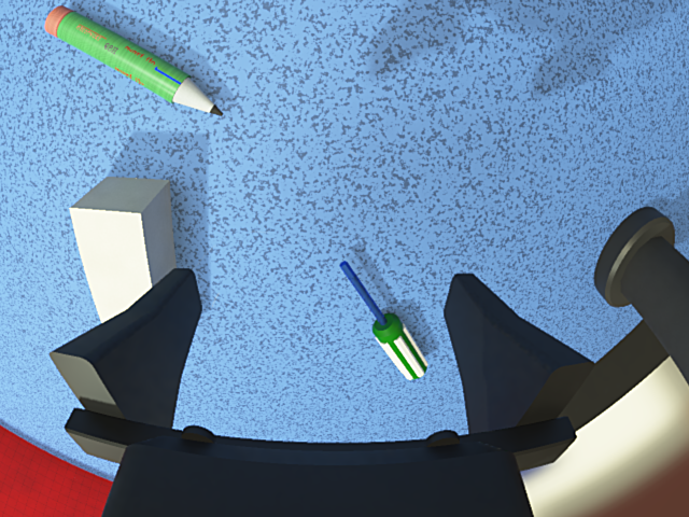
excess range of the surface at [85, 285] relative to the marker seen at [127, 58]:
8.1 cm.
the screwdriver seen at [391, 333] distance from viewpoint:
20.8 cm.
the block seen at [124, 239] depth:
13.2 cm.
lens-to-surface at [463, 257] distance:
20.5 cm.
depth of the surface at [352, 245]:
19.2 cm.
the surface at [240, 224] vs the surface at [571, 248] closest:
The surface at [240, 224].
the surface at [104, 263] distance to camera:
13.8 cm.
